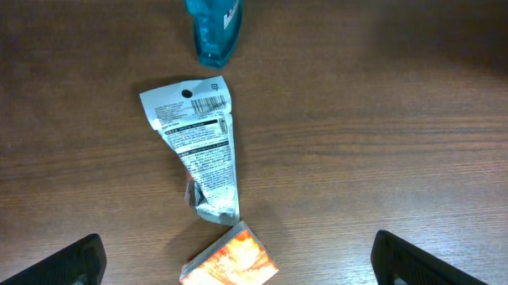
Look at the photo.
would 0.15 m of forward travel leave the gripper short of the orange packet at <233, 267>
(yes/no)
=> No.
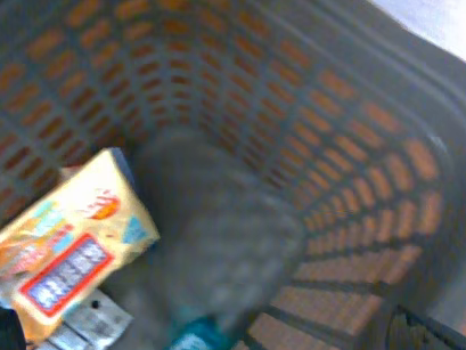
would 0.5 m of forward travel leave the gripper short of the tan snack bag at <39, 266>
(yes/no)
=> No.
